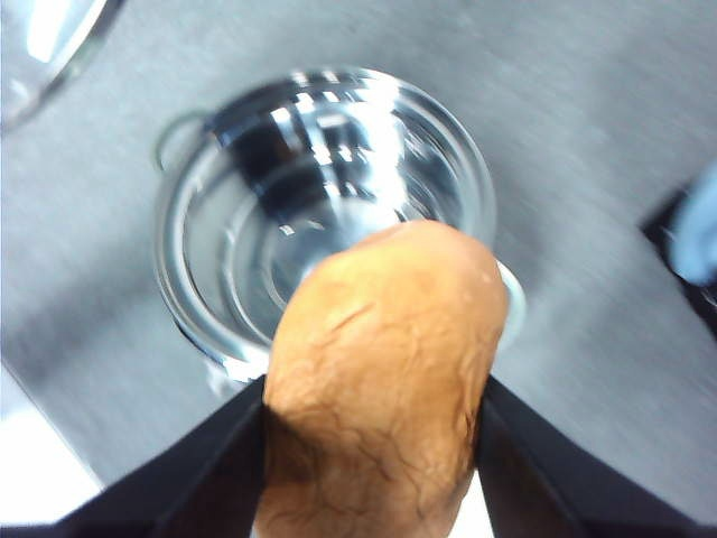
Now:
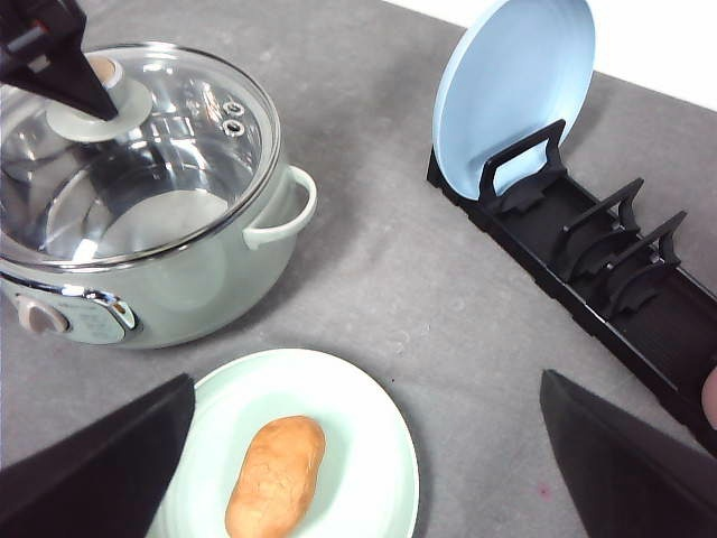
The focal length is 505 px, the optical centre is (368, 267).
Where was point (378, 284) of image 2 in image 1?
[557, 361]
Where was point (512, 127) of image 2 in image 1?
out of view
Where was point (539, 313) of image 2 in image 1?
out of view
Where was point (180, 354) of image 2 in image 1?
hidden
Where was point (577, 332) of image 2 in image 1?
out of view
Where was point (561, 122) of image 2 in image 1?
out of view
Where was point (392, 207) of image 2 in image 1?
[590, 262]
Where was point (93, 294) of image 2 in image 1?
hidden
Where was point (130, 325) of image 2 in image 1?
hidden
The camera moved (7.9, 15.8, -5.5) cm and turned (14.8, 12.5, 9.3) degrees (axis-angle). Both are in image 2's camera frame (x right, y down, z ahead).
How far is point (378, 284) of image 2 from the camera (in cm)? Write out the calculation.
Same point in image 1: (557, 361)
Lens distortion: small
Without the rotation = (557, 361) rotated by (-14.8, -12.5, -9.3) degrees = (472, 471)
Shift in y = 471 − 284 = 187 px
Pixels from centre = 471 − 267 = 204 px
Depth = (focal length × move down − pixels from centre × move ahead) / shift = (505 × 15.8 − 204 × (-5.5)) / 187 = (7979 − (-1122)) / 187 = 9101 / 187 = 48.7 cm
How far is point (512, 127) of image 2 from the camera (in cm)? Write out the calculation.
Same point in image 1: out of view, so can't triangulate
Depth ≈ 52.0 cm
